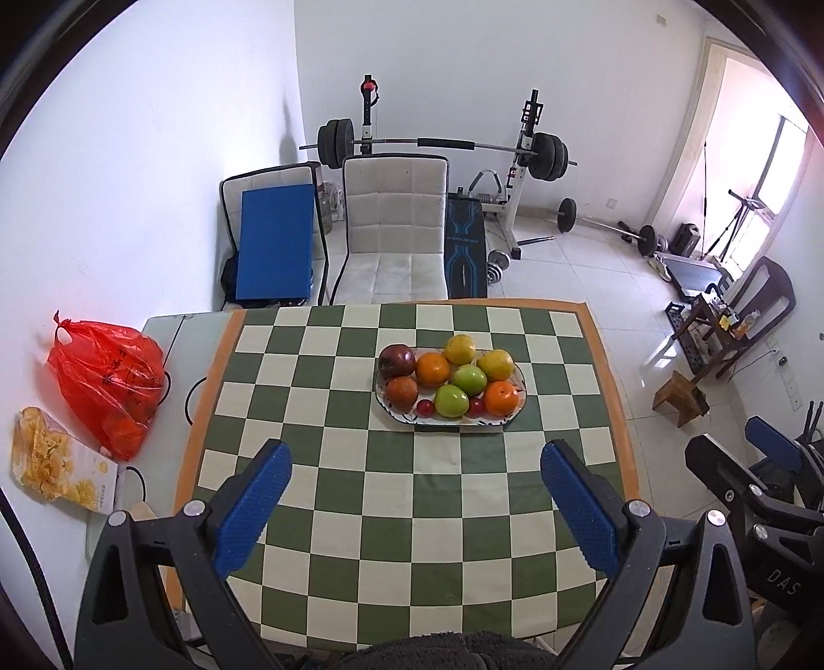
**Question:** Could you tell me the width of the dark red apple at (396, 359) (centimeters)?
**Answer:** 6.5 centimeters

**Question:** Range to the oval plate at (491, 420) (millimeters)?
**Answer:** 530 millimeters

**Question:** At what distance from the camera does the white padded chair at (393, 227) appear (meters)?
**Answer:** 1.202 meters

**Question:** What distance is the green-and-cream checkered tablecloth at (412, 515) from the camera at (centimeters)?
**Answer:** 45.4 centimeters

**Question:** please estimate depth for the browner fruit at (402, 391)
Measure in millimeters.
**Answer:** 520 millimeters

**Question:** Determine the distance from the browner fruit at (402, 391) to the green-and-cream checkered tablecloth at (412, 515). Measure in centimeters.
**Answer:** 20.6 centimeters

